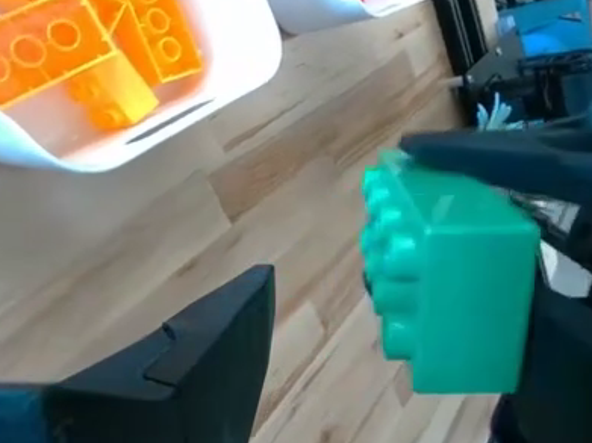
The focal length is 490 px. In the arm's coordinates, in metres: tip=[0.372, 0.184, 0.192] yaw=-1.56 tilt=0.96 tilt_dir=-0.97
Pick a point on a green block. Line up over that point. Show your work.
Green block: at (450, 239)
Spot straight below the gripper: (46, 277)
Error right in the image ~ -0.018 m (measured parallel to the ground, though from here the point appears right of the landing spot)
Error up in the image ~ 0.010 m
Image right, in the arm's axes = (cos(yaw), sin(yaw)) = (cos(-1.56), sin(-1.56)) = (0.011, -1.000)
Image up, in the arm's axes = (-sin(yaw), cos(yaw)) = (1.000, 0.011)
Move = error right * image right + error up * image up = -0.018 * (0.011, -1.000) + 0.010 * (1.000, 0.011) = (0.010, 0.018) m
New position = tip + move = (0.372, 0.184) + (0.010, 0.018) = (0.382, 0.202) m
Length of the move = sqrt(0.010**2 + 0.018**2) = 0.021 m
Lined up to begin with (within 0.02 m)? 0.021 >= 0.02, so no
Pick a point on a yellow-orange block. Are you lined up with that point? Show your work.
Yellow-orange block: at (109, 88)
Spot straight below the gripper: (46, 277)
Error right in the image ~ 0.010 m
Error up in the image ~ 0.092 m
Image right, in the arm's axes = (cos(yaw), sin(yaw)) = (cos(-1.56), sin(-1.56)) = (0.011, -1.000)
Image up, in the arm's axes = (-sin(yaw), cos(yaw)) = (1.000, 0.011)
Move = error right * image right + error up * image up = 0.010 * (0.011, -1.000) + 0.092 * (1.000, 0.011) = (0.092, -0.009) m
New position = tip + move = (0.372, 0.184) + (0.092, -0.009) = (0.464, 0.175) m
Length of the move = sqrt(0.092**2 + (-0.009)**2) = 0.092 m
Lined up (within 0.02 m)? 0.092 >= 0.02, so no
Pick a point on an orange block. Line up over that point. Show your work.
Orange block: at (29, 49)
Spot straight below the gripper: (46, 277)
Error right in the image ~ -0.026 m
Error up in the image ~ 0.099 m
Image right, in the arm's axes = (cos(yaw), sin(yaw)) = (cos(-1.56), sin(-1.56)) = (0.011, -1.000)
Image up, in the arm's axes = (-sin(yaw), cos(yaw)) = (1.000, 0.011)
Move = error right * image right + error up * image up = -0.026 * (0.011, -1.000) + 0.099 * (1.000, 0.011) = (0.099, 0.027) m
New position = tip + move = (0.372, 0.184) + (0.099, 0.027) = (0.471, 0.211) m
Length of the move = sqrt(0.099**2 + 0.027**2) = 0.103 m
Lined up to begin with (within 0.02 m)? 0.103 >= 0.02, so no
